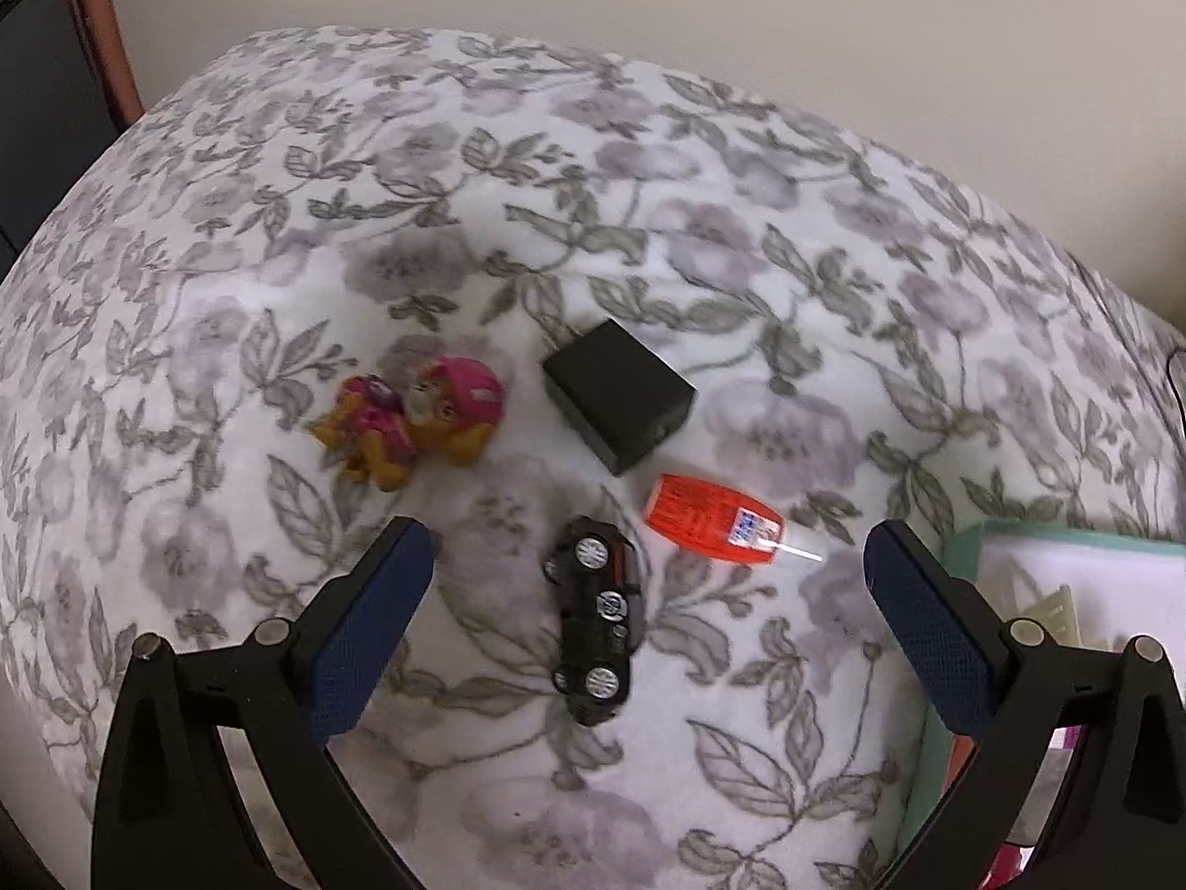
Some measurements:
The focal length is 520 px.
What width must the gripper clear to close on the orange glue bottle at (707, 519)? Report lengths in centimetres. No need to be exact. I'd estimate 3 centimetres.
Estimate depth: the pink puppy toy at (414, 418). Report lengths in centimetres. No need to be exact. I'd say 18 centimetres.
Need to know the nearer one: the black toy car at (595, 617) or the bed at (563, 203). The black toy car, by the look of it.
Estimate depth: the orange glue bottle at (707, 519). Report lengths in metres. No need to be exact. I'd estimate 0.19 metres.
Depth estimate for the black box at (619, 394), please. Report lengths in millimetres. 198 millimetres or so.
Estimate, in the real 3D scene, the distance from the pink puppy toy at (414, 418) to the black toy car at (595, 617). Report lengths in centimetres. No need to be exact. Just about 10 centimetres.
